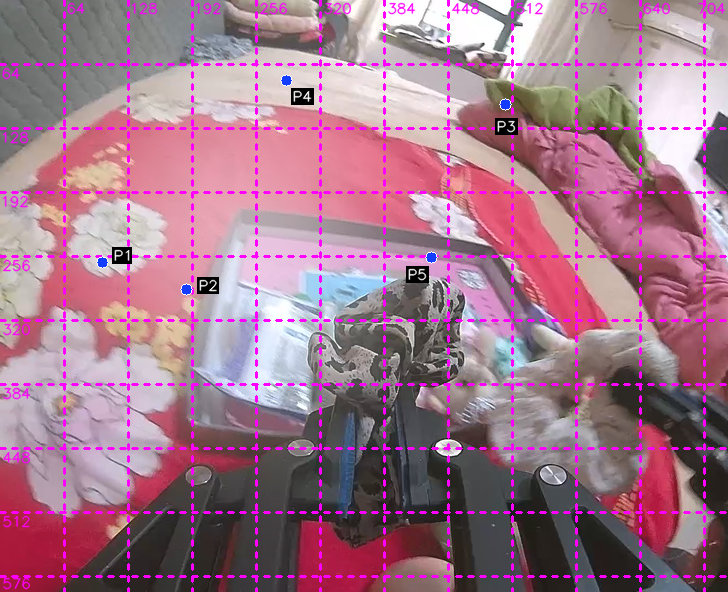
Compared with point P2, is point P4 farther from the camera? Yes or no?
yes

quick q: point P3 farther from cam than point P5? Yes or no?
yes

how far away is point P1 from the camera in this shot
0.23 m

